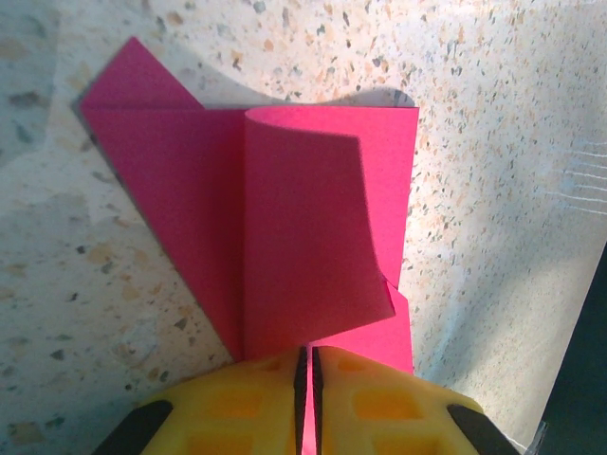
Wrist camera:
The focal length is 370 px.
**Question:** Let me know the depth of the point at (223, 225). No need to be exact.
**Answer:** It's about 7 centimetres away.

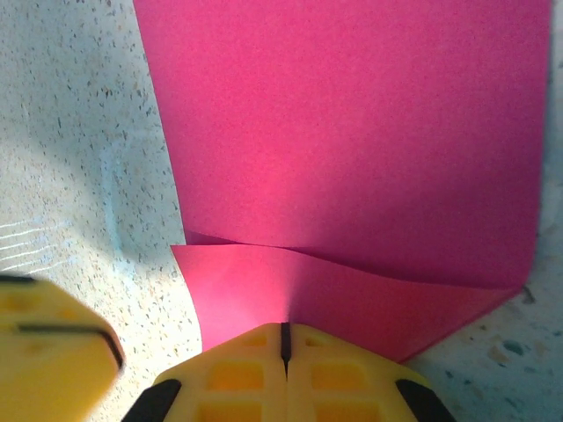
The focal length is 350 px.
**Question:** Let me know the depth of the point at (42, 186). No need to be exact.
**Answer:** It's about 22 centimetres away.

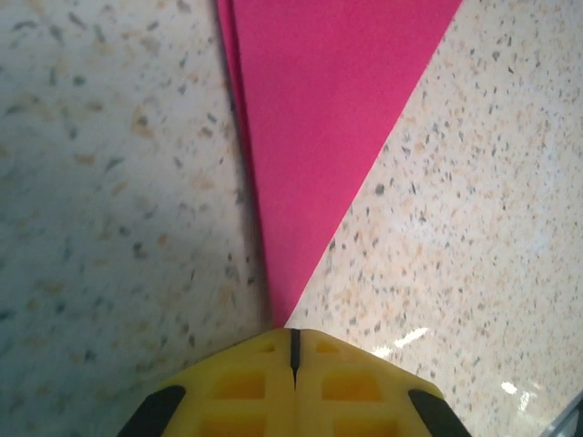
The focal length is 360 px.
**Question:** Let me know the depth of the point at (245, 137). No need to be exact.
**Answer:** It's about 8 centimetres away.

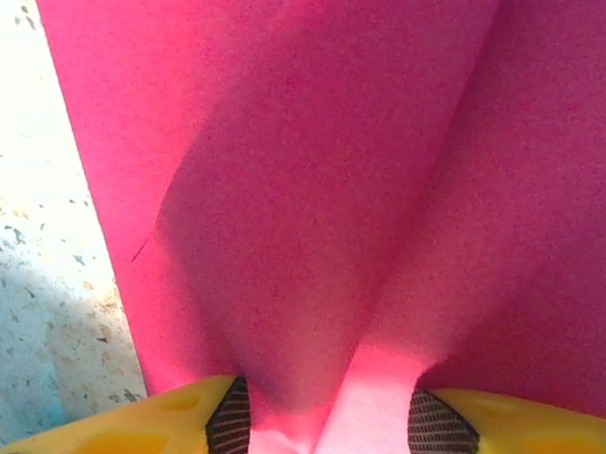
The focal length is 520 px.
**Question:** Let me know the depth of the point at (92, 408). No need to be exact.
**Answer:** It's about 13 centimetres away.

